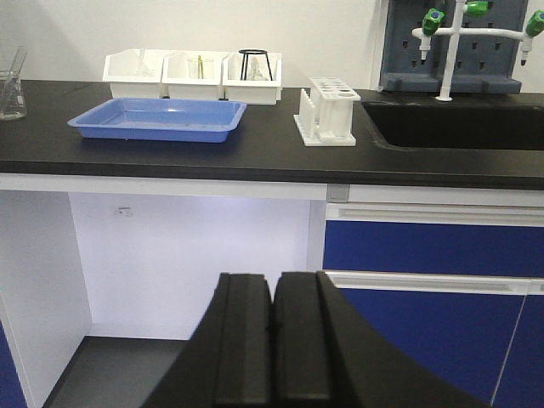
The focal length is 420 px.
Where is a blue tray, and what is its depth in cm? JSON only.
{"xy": [123, 118], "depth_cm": 100.8}
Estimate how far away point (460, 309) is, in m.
0.840
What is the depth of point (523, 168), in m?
0.742
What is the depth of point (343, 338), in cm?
8.5
